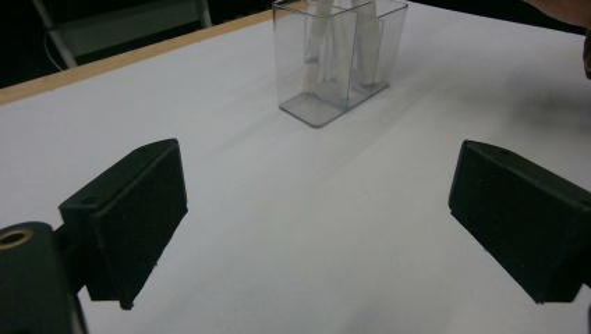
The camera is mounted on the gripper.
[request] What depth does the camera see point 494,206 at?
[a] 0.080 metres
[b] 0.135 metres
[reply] [a] 0.080 metres
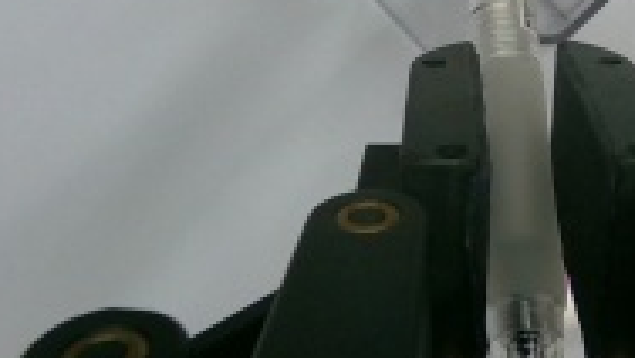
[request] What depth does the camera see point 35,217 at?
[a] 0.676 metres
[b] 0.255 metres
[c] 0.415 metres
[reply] [b] 0.255 metres
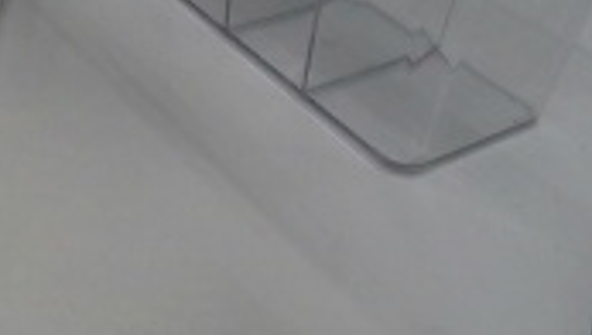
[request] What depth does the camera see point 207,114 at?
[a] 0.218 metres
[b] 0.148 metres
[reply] [a] 0.218 metres
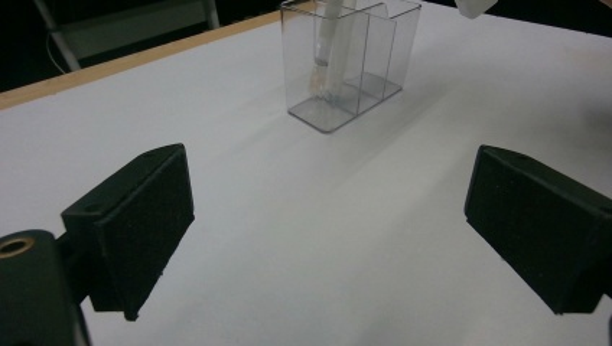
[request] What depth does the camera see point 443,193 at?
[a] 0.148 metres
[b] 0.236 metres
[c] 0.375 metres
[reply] [b] 0.236 metres
